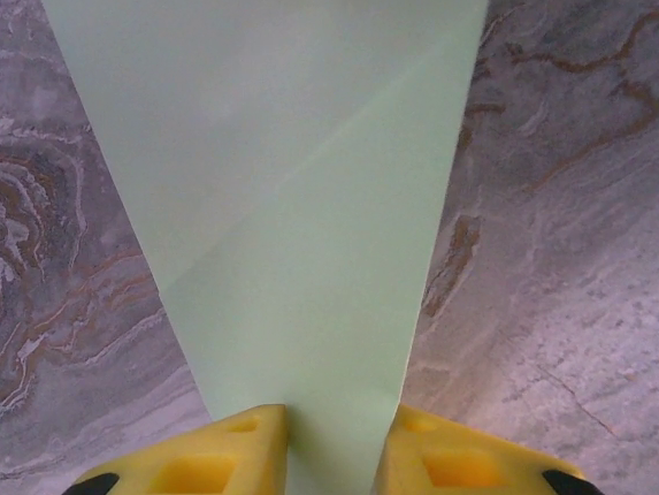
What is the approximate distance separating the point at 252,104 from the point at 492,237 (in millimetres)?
65

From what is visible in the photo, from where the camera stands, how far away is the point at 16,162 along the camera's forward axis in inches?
4.99

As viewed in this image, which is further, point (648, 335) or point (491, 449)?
point (648, 335)

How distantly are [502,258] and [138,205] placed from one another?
0.300ft

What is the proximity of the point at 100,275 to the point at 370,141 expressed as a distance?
0.261ft

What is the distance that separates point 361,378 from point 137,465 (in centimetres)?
5.2

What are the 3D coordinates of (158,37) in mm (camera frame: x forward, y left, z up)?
(118, 45, 55)

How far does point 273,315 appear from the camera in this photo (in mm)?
108

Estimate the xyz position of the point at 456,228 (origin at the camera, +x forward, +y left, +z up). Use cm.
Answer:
(10.2, -2.8, 0.4)

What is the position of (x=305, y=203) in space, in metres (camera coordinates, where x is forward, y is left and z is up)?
(0.108, 0.006, 0.011)

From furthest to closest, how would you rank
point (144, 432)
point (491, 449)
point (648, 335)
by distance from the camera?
point (144, 432) → point (648, 335) → point (491, 449)

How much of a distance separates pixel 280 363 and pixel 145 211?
2.09 inches

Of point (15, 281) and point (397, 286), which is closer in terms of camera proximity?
point (397, 286)

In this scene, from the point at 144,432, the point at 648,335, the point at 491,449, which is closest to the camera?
the point at 491,449

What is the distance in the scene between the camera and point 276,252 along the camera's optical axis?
0.109 m

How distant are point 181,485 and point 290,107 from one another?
83 mm

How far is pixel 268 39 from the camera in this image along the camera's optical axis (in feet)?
0.364

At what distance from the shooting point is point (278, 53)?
0.110 metres

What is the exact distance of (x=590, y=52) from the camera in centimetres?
9.9

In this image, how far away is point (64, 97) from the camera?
0.124 m

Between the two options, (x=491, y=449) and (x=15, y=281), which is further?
(x=15, y=281)

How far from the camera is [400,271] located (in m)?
0.103

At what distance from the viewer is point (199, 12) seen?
0.116 meters
